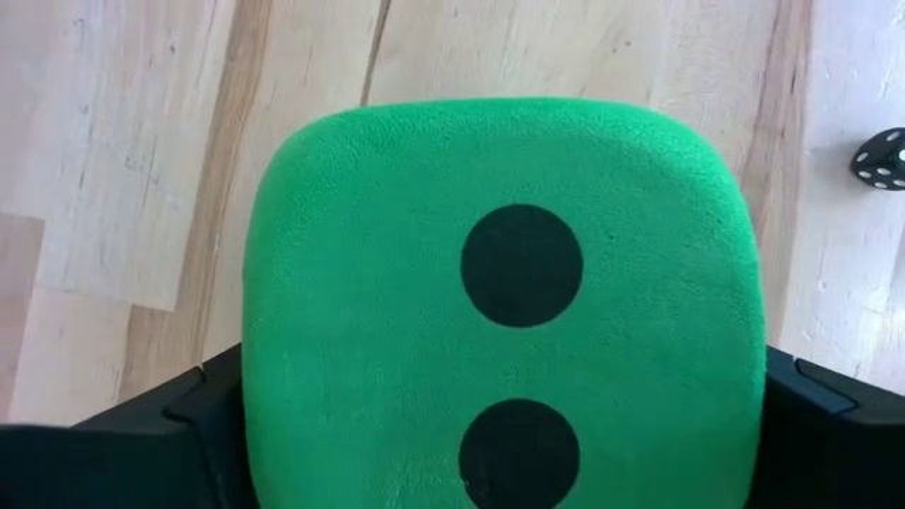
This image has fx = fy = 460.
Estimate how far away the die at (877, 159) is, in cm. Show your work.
True size ~ 1.6 cm
Edge pixels: (877, 135), (877, 187)
Size in the image = 187 - 135 = 52 px
Depth = focal length * true size / size in the image = 460 * 1.6 / 52 = 14.2 cm
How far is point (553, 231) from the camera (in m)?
0.060
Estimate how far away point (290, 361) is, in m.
0.061
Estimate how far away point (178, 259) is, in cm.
14.1
